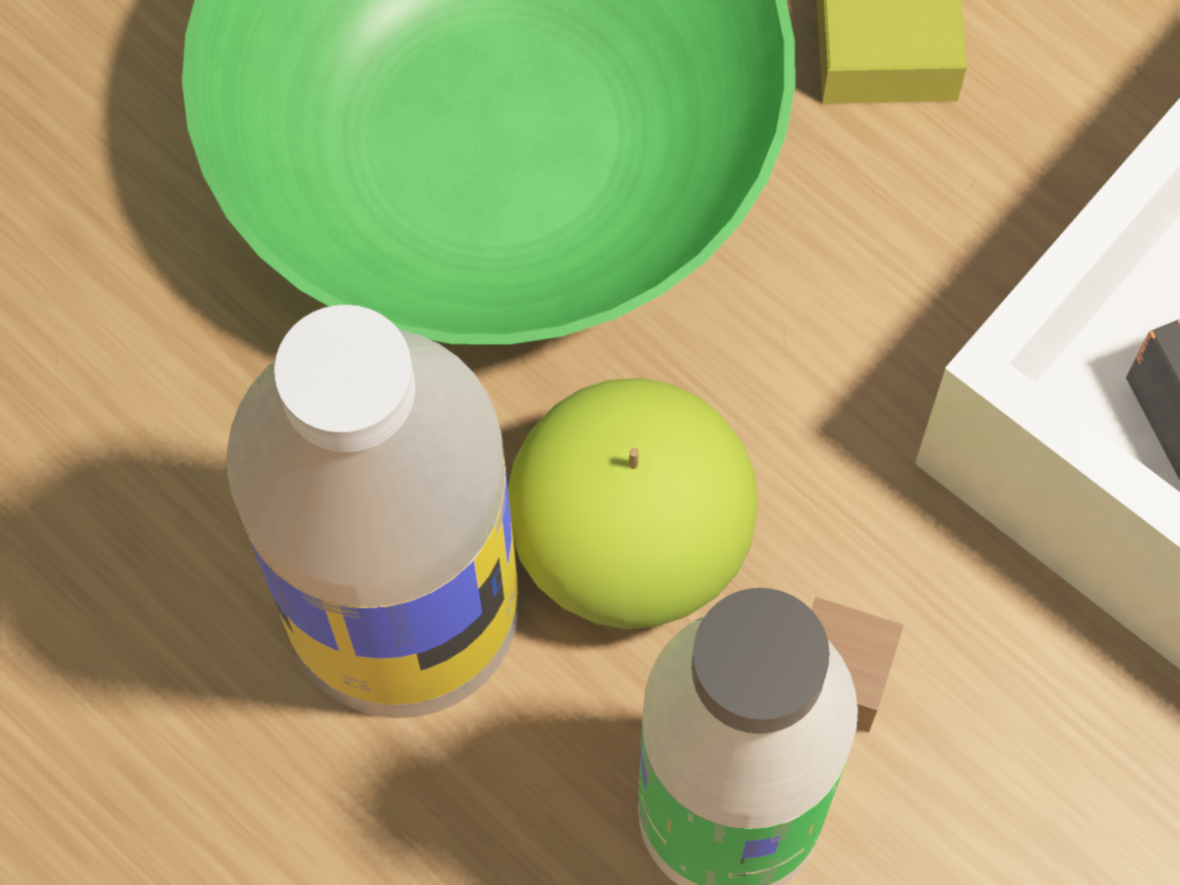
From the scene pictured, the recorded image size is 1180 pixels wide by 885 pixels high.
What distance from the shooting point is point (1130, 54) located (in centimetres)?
82.1

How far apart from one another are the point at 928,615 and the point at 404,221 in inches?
7.60

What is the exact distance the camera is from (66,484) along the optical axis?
0.776m

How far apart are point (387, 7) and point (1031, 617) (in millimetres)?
267

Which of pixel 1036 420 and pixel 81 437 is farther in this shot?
pixel 81 437

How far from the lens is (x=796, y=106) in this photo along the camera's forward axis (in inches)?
32.13

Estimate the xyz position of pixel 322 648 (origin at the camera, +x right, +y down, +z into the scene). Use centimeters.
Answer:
(-7.0, 5.4, 69.9)

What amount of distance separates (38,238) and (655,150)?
7.32 inches

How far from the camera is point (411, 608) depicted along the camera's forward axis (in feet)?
2.150

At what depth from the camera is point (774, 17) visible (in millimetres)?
772

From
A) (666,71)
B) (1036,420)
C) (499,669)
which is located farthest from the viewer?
(666,71)

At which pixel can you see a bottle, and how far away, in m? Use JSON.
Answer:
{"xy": [379, 512], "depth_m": 0.618}

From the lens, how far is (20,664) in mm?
758

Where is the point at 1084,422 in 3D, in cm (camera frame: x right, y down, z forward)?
(12.9, -0.5, 70.1)

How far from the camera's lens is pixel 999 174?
0.808m

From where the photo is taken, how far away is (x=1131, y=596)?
0.738 metres

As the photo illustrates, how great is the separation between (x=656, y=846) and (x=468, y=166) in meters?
0.217

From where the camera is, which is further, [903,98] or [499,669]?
[903,98]
